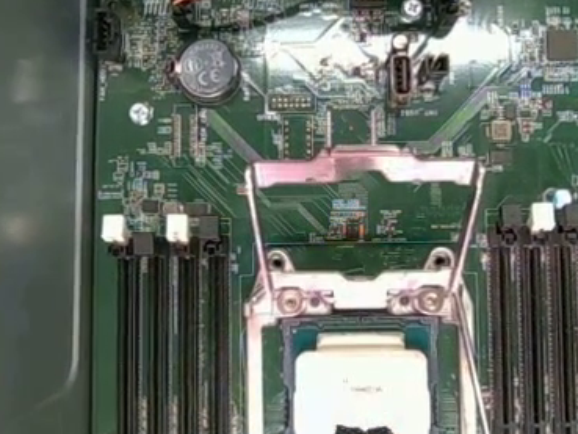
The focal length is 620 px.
How wide do my fingers need to spread to hold the round coin battery at pixel 201,68? I need it in cm.
2.3
How far is the round coin battery at pixel 201,68 from me, looking through this camera? I need it in cm.
20.9
